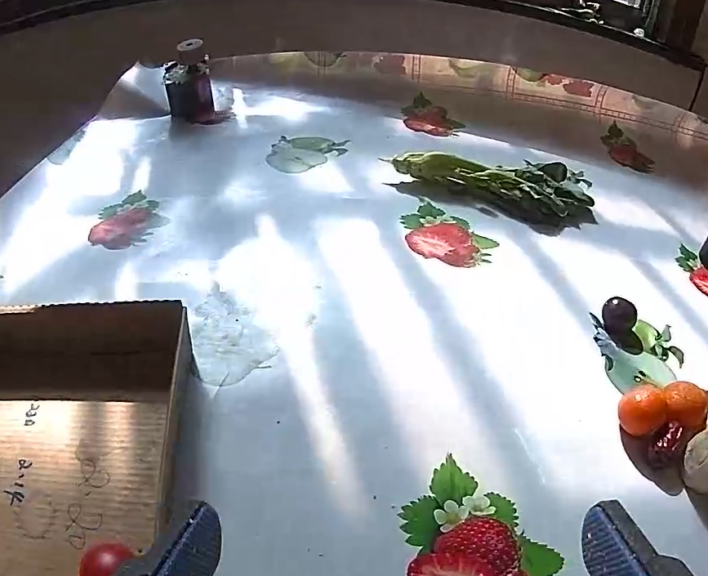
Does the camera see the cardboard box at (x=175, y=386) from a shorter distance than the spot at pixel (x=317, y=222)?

yes

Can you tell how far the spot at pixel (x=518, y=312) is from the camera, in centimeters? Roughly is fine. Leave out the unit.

32

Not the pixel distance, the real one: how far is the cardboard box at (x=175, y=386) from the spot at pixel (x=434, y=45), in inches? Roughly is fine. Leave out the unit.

44

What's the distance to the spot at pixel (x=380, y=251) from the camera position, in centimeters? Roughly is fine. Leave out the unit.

37

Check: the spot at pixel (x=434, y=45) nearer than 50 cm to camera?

no

